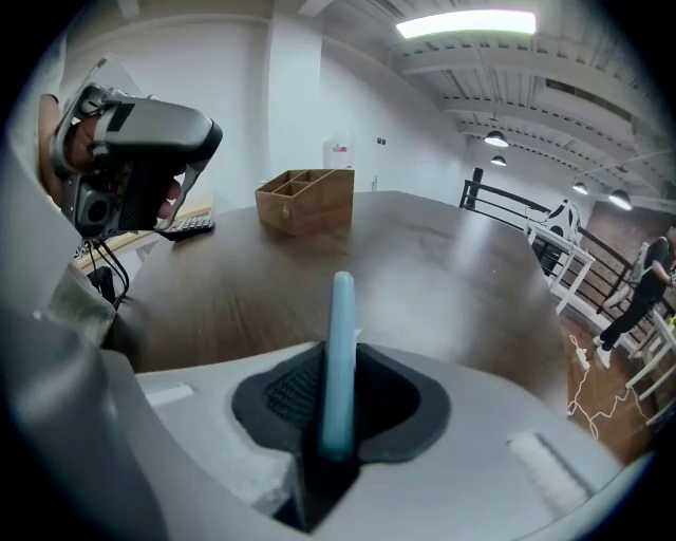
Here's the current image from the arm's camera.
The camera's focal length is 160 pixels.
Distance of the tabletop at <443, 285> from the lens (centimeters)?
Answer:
The tabletop at <443, 285> sits 16.3 cm from the camera.
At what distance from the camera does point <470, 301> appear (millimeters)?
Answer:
Relative to the camera, point <470, 301> sits at a depth of 141 mm.
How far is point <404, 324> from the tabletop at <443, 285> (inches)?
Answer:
Point <404, 324> and the tabletop at <443, 285> sit about 3.2 in from each other.
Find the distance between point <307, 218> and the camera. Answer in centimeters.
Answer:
Point <307, 218> sits 26.4 cm from the camera.
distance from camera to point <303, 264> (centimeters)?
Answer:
Point <303, 264> appears at a camera distance of 18.8 cm.
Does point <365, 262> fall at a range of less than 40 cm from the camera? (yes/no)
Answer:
yes
